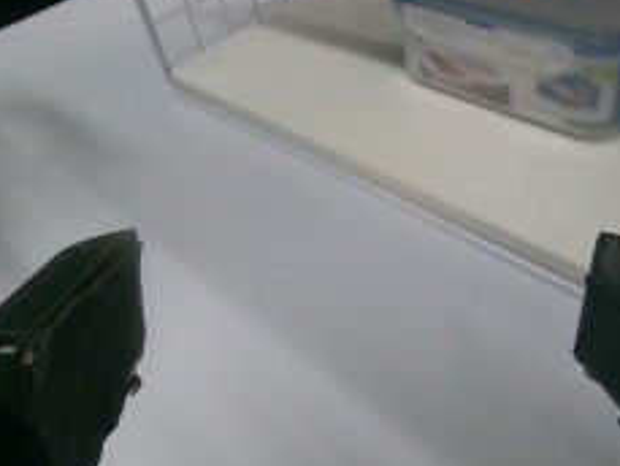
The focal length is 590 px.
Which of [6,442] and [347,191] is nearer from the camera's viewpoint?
[6,442]

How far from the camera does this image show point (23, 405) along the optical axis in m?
0.063

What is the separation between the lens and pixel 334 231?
0.263 metres

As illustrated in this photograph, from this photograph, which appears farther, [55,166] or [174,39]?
[174,39]

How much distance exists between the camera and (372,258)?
248 millimetres

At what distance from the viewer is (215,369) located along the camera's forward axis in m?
0.220

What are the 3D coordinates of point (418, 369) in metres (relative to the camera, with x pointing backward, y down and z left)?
(-0.206, 0.048, -0.038)

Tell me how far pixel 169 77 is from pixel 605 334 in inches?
13.09

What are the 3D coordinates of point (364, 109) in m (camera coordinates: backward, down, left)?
(-0.306, -0.064, -0.028)

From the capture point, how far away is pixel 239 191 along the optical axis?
29.5 cm

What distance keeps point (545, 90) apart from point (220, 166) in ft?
0.530

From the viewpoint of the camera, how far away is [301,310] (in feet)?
0.769

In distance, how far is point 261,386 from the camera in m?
0.212

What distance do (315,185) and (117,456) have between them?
0.150 meters

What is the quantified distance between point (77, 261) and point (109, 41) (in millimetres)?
421

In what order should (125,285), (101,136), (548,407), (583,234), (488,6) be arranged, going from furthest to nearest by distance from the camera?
(101,136)
(488,6)
(583,234)
(548,407)
(125,285)

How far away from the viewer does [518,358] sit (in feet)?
0.665

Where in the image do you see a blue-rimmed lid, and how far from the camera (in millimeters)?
(559, 25), 232 millimeters
